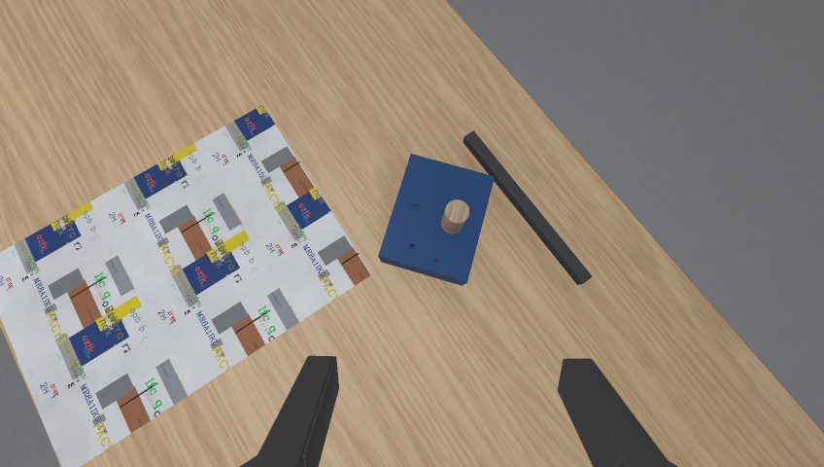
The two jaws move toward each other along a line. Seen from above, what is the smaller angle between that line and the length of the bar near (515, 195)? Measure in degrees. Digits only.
54
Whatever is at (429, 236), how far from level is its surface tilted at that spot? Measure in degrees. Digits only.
0
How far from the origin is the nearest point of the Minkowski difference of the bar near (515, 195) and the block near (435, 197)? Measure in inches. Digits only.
0.4
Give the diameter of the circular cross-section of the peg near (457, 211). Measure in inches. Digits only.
0.7
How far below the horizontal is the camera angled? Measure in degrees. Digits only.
77
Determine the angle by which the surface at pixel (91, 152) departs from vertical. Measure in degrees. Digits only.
90
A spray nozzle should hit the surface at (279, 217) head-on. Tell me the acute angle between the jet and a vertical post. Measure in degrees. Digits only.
0
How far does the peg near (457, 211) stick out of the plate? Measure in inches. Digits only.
1.4
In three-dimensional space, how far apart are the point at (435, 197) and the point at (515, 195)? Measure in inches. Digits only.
3.1
